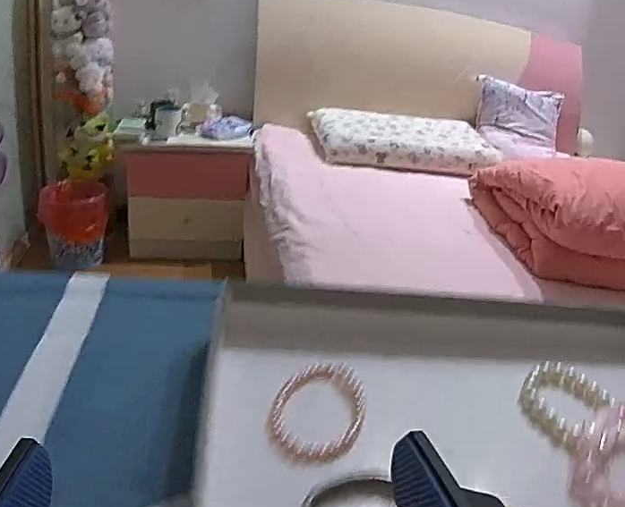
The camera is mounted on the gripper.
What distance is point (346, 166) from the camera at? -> 1.804m.
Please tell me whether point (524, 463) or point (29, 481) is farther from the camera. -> Point (524, 463).
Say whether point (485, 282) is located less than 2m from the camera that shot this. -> Yes.
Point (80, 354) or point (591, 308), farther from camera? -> Point (591, 308).
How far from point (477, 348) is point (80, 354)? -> 0.248m.
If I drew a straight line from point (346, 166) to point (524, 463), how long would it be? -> 1.594m.
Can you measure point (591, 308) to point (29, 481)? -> 0.379m.
